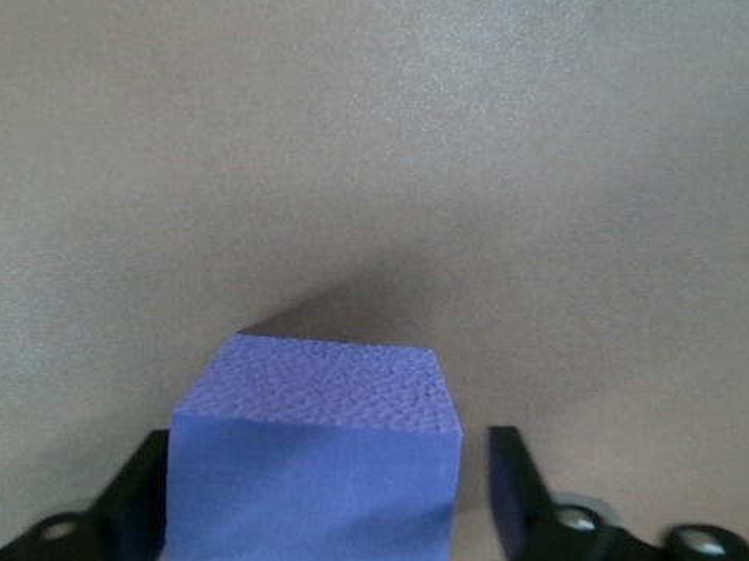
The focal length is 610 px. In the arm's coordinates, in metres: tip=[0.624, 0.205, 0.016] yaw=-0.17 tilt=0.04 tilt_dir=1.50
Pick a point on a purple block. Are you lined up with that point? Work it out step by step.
Purple block: pixel (313, 451)
Where the gripper would land: (334, 446)
Gap right in the picture ≈ -0.001 m
Gap up in the picture ≈ 0.017 m
Picture right, in the arm's axes = (cos(yaw), sin(yaw)) = (cos(-0.17), sin(-0.17)) = (0.986, -0.169)
Picture up, in the arm's axes = (-sin(yaw), cos(yaw)) = (0.169, 0.986)
Move = gap right * picture right + gap up * picture up = -0.001 * (0.986, -0.169) + 0.017 * (0.169, 0.986) = (0.002, 0.017) m
New position = tip + move = (0.624, 0.205) + (0.002, 0.017) = (0.626, 0.222) m
Distance to move = sqrt(0.002^2 + 0.017^2) = 0.017 m
Lined up (within 0.02 m)? 0.017 < 0.02, so yes
